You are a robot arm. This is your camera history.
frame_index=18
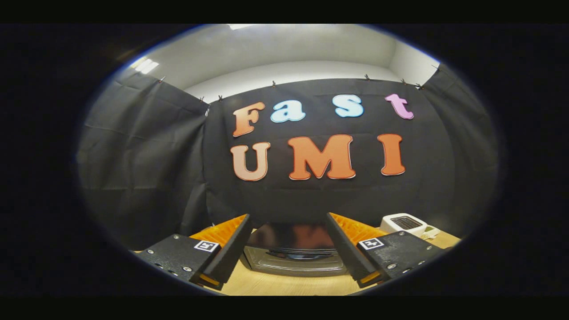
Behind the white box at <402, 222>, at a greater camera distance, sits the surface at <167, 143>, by 33 cm.
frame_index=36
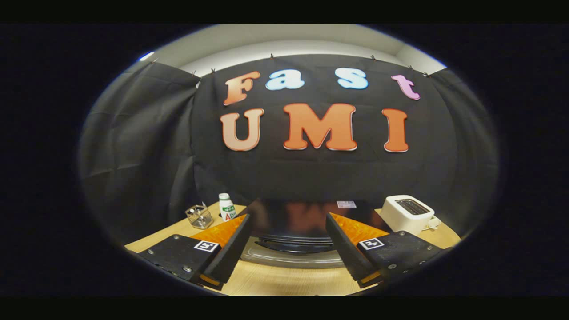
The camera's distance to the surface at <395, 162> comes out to 59 cm.
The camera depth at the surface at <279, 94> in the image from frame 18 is 84 cm.
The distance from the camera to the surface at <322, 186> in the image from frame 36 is 69 cm.
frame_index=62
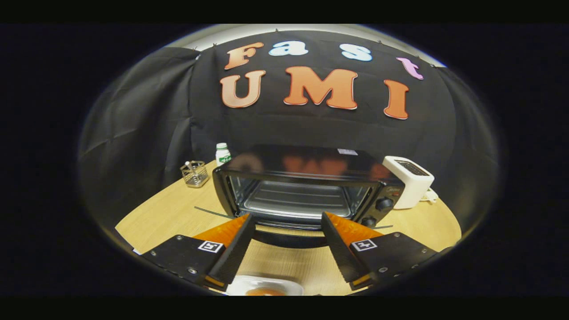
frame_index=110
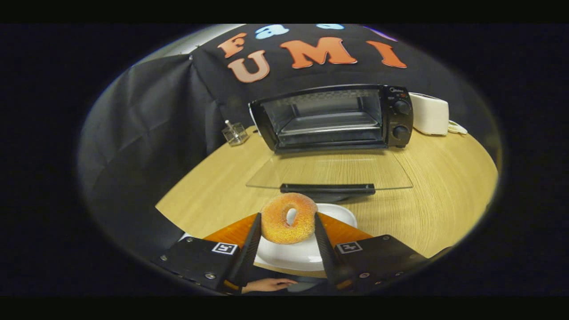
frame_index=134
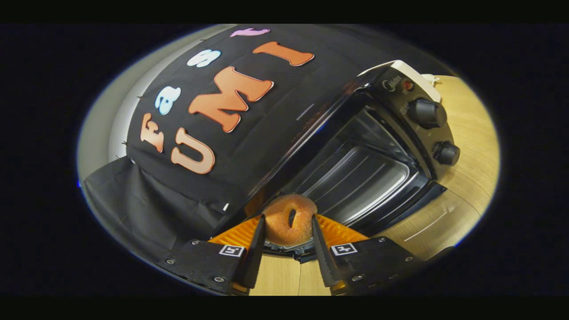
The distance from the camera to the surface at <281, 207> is 13 cm.
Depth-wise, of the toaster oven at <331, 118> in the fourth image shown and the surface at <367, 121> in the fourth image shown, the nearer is the surface at <367, 121> in the fourth image shown.
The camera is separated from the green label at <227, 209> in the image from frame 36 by 44 cm.
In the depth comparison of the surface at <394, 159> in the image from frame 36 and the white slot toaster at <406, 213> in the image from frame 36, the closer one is the white slot toaster at <406, 213> in the image from frame 36.
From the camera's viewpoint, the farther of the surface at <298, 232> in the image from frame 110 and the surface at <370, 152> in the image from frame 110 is the surface at <370, 152> in the image from frame 110.
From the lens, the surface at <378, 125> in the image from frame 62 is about 59 cm away.
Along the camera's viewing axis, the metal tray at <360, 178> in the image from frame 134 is 21 cm out.
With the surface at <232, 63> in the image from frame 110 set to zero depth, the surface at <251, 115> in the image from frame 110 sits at -30 cm.
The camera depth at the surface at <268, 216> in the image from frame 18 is 80 cm.
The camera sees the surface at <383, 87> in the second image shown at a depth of 53 cm.
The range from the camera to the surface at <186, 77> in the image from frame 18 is 137 cm.
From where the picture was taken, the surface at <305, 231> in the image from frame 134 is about 12 cm away.
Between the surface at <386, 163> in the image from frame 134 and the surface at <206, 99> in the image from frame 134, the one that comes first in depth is the surface at <386, 163> in the image from frame 134.
